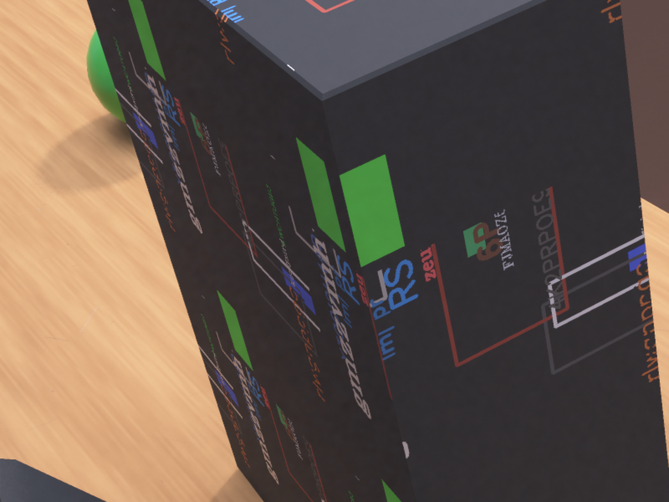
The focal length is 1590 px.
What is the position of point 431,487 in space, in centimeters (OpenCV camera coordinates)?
(2.1, 5.0, 33.8)

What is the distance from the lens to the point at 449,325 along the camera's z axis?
1.046ft

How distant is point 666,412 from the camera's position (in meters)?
0.497

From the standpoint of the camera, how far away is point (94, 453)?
536mm

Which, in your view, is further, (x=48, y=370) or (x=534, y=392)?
(x=48, y=370)

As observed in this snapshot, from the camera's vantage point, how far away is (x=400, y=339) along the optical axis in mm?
314

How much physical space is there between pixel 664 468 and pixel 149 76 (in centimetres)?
15.6

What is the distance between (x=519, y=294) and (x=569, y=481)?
57 mm

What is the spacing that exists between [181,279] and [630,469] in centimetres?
15.6

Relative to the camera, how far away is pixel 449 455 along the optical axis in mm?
336

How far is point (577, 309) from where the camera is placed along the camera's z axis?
1.097 feet

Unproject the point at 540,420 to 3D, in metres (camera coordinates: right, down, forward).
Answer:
(0.045, 0.037, 0.344)

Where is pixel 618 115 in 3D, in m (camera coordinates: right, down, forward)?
(0.056, -0.027, 0.315)

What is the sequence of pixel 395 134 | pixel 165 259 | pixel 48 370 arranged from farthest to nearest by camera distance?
pixel 165 259, pixel 48 370, pixel 395 134

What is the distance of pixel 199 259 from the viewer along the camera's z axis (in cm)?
43.0

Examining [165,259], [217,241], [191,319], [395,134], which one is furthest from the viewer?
[165,259]

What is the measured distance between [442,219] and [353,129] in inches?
1.21

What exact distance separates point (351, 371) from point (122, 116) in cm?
36.7

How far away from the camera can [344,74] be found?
0.284 m

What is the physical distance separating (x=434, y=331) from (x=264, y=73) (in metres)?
0.062

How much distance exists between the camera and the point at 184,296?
471mm

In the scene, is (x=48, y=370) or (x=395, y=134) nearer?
(x=395, y=134)
